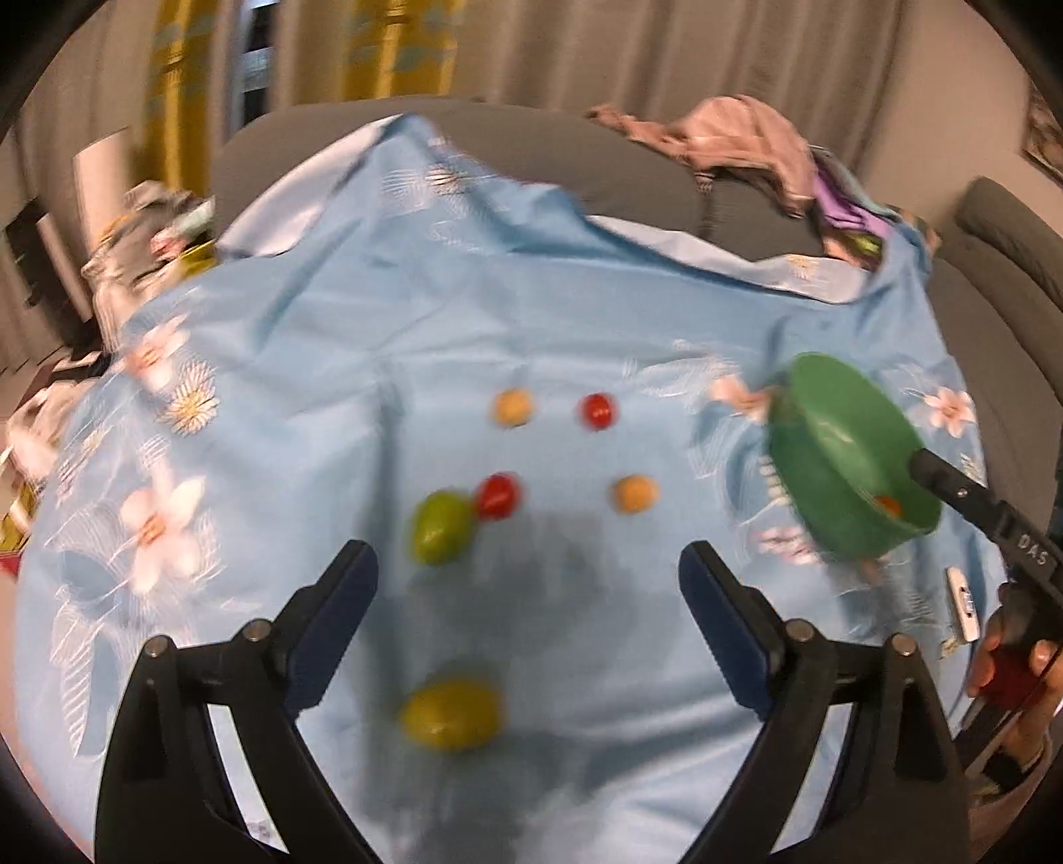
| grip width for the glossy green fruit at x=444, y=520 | 0.03m |
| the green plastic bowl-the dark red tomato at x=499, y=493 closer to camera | the dark red tomato |
